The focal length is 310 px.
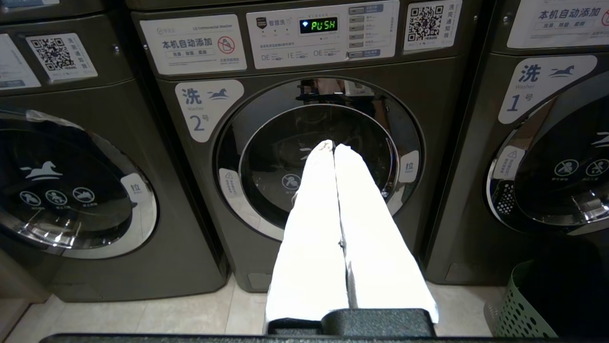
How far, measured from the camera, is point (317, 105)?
704 millimetres

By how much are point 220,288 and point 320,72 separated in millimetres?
966

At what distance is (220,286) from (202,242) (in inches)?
10.54

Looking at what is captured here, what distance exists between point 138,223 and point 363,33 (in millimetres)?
811

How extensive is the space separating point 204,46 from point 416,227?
79.1 centimetres

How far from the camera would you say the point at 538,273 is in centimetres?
87.5

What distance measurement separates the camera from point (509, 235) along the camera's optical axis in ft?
3.132

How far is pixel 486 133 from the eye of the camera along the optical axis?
2.445 ft

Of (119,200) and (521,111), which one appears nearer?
(521,111)

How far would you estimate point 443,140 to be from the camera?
0.791 meters

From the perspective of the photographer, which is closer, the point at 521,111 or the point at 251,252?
the point at 521,111

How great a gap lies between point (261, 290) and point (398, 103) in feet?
2.811

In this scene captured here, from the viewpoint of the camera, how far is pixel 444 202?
93.4 cm

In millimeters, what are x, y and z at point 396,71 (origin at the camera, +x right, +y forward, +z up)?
(191, 651, 217)

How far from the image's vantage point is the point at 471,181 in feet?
2.759

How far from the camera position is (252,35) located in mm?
589

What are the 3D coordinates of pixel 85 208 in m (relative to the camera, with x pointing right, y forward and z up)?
(-0.640, 0.902, -0.098)

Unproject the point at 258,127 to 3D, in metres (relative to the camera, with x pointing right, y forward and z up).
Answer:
(-0.110, 0.732, 0.112)

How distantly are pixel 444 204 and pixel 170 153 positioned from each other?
2.621ft

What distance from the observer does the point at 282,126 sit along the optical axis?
2.428ft

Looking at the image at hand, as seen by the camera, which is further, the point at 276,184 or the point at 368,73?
the point at 276,184

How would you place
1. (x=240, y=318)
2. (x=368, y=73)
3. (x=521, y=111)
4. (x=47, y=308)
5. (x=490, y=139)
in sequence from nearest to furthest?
(x=368, y=73), (x=521, y=111), (x=490, y=139), (x=240, y=318), (x=47, y=308)

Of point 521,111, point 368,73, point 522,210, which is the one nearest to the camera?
point 368,73
